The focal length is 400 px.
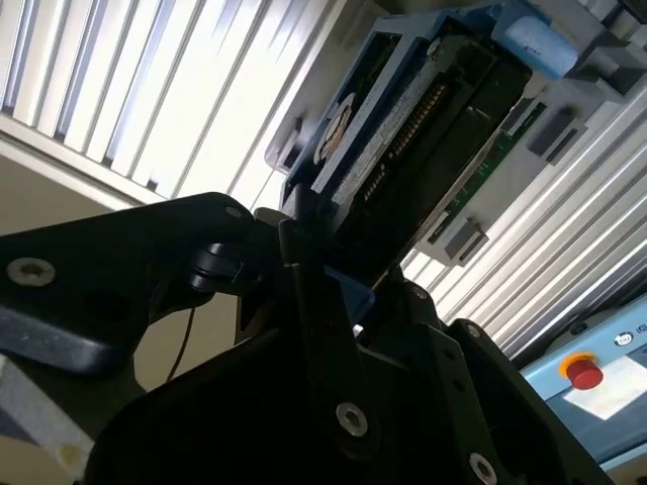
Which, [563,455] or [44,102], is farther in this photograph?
[44,102]

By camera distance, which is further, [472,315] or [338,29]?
[472,315]

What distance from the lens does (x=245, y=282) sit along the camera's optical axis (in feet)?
0.355

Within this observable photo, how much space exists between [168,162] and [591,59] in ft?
1.104

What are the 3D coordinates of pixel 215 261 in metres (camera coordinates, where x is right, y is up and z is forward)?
(-0.027, -0.005, 0.103)

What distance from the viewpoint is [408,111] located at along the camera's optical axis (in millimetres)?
117

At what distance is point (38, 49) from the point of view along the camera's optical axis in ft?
0.971

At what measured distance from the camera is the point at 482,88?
0.109 meters

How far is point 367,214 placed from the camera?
0.123 metres

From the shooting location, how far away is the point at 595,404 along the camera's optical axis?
0.436 meters

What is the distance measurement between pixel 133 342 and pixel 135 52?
0.987 feet

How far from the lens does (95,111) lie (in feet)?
1.041

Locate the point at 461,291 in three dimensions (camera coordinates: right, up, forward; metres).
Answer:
(0.141, -0.051, 0.405)

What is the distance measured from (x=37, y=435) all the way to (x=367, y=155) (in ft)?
0.354

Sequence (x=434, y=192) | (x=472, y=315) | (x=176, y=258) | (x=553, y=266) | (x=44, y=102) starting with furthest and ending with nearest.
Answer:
(x=472, y=315)
(x=553, y=266)
(x=44, y=102)
(x=434, y=192)
(x=176, y=258)

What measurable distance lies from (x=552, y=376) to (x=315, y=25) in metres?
0.400

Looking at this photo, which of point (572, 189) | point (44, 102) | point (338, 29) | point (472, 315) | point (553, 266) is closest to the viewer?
point (338, 29)

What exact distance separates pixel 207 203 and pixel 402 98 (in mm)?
68

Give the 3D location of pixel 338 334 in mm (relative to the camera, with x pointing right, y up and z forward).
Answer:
(3, -19, 81)

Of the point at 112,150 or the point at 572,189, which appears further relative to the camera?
the point at 572,189

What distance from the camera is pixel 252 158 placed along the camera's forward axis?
336 mm

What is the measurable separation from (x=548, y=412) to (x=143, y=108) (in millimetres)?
332

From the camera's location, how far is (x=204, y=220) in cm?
10.0
